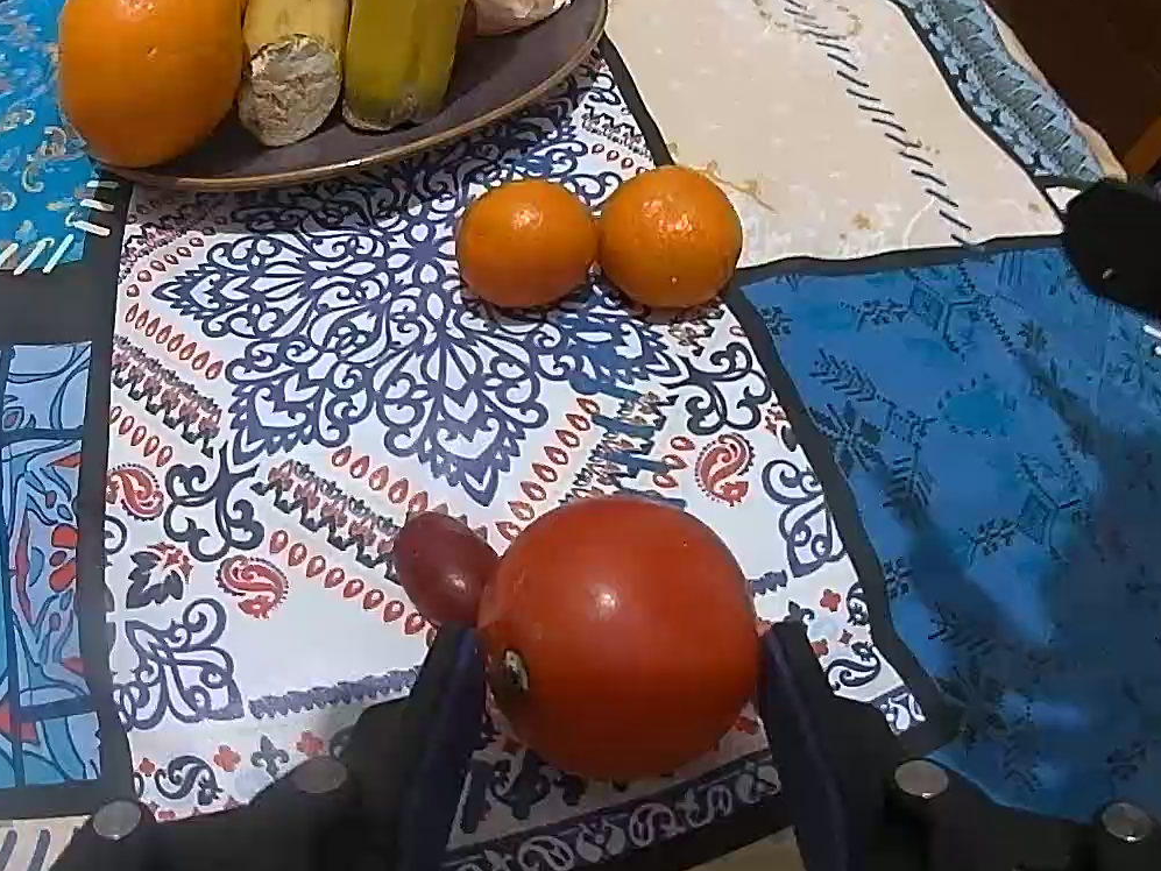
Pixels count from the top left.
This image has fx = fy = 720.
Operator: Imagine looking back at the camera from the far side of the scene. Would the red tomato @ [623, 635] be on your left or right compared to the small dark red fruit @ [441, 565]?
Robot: Left.
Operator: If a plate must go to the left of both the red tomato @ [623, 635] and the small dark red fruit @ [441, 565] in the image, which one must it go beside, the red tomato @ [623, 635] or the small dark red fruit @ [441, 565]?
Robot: The small dark red fruit.
